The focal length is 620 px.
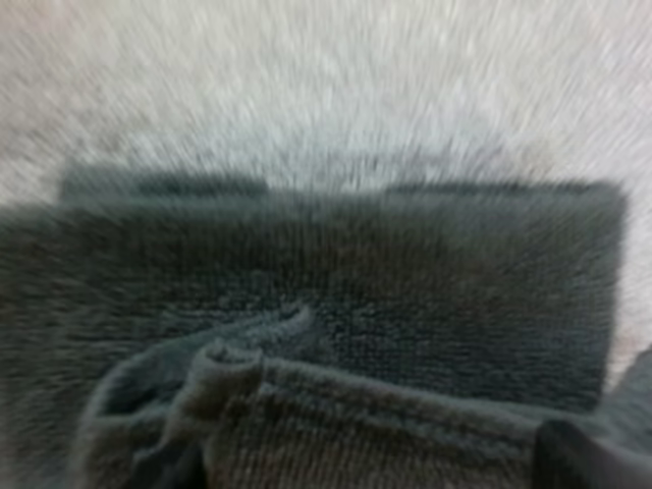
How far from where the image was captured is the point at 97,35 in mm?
149

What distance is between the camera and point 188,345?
11.3 cm

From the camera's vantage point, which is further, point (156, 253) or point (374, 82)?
point (374, 82)

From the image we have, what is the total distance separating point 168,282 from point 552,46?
116mm

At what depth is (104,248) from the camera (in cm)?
11.2

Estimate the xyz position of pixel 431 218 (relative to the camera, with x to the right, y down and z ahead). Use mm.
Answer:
(17, -7, 116)

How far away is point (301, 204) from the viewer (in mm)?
115

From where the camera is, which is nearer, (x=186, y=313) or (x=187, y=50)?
(x=186, y=313)

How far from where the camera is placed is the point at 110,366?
0.114 metres

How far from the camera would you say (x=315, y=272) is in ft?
0.375

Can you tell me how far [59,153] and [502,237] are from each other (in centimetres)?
10.6

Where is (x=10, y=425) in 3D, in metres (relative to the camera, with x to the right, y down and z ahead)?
(-0.062, 0.032, 0.118)

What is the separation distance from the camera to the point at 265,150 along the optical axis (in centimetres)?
15.8

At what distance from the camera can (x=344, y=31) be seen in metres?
0.156

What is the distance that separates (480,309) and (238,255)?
0.048m

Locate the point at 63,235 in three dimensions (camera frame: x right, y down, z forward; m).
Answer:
(-0.049, -0.003, 0.111)

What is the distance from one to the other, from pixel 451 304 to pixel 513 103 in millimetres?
71

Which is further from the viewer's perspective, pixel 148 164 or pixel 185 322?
pixel 148 164

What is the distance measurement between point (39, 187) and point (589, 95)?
0.469ft

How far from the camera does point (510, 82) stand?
16.3 cm

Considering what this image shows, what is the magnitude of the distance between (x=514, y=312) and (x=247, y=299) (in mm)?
53
